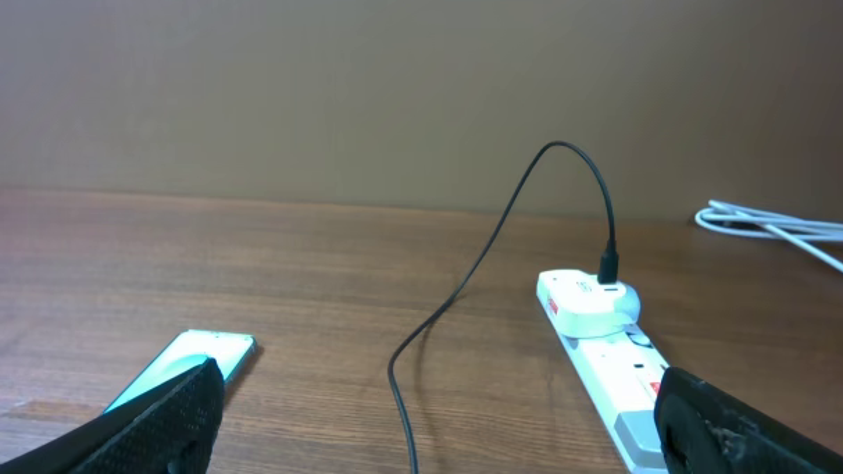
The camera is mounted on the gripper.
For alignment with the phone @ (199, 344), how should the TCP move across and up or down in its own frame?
7.8 inches to the left, then 6.7 inches down
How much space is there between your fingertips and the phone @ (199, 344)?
around 13.4 inches
